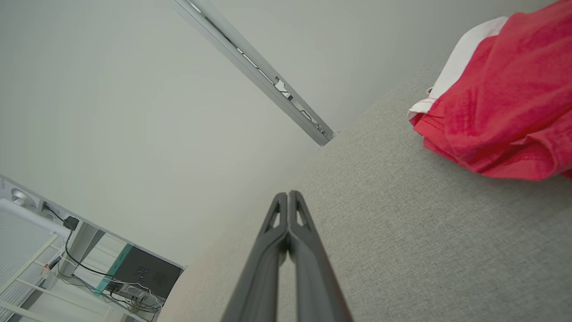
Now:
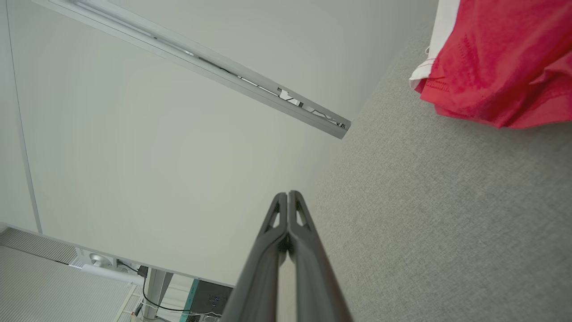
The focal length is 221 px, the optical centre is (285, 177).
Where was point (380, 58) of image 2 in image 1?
[376, 83]
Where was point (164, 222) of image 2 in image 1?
[114, 177]
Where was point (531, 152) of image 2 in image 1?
[491, 199]
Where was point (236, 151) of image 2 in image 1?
[215, 126]
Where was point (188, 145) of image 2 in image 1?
[165, 103]
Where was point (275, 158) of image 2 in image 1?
[253, 145]
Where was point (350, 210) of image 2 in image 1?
[319, 212]
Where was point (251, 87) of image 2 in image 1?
[250, 67]
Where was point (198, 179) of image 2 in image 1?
[166, 141]
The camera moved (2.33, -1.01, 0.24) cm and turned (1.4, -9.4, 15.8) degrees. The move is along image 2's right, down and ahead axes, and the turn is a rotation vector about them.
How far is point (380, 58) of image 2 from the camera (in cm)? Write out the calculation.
Match in image 1: (376, 83)
Lens distortion: small
Without the rotation = (376, 83) rotated by (-1.4, 9.4, -15.8) degrees = (389, 55)
Shift in x = 389 - 380 = 9 px, too small to triangulate
Depth by eye ≈ 62.6 cm
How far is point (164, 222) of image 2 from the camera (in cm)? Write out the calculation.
Match in image 1: (114, 177)
Lens distortion: small
Without the rotation = (114, 177) rotated by (-1.4, 9.4, -15.8) degrees = (171, 219)
Shift in x = 171 - 164 = 7 px, too small to triangulate
Depth by eye ≈ 88.5 cm
